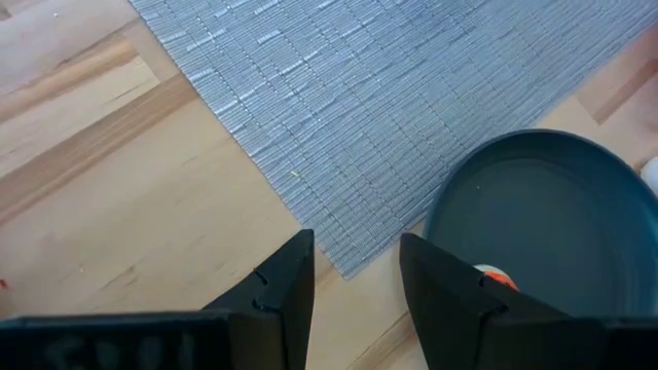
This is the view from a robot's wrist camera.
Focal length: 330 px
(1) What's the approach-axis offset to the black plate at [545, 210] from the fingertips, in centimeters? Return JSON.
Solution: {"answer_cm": 13.9}
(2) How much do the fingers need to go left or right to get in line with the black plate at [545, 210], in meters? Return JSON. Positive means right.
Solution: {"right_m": 0.155}
